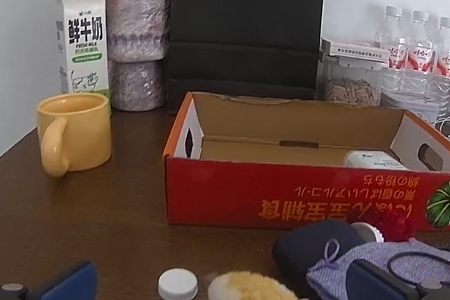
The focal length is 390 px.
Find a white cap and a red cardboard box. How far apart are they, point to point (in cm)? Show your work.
White cap: at (177, 285), depth ≈ 28.2 cm
Red cardboard box: at (324, 197), depth ≈ 35.1 cm
Gap across the image ≈ 14.0 cm
Depth gap = 35.1 − 28.2 = 6.9 cm
Straight-line distance = √(gap across the image² + depth gap²) = √(14.0² + 6.9²) = 15.6 cm
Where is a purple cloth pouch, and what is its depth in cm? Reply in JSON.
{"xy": [408, 268], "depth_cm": 25.5}
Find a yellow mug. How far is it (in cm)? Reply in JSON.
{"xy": [75, 134], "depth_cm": 44.1}
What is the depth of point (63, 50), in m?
0.587
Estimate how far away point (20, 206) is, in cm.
38.4
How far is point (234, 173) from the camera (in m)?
0.342
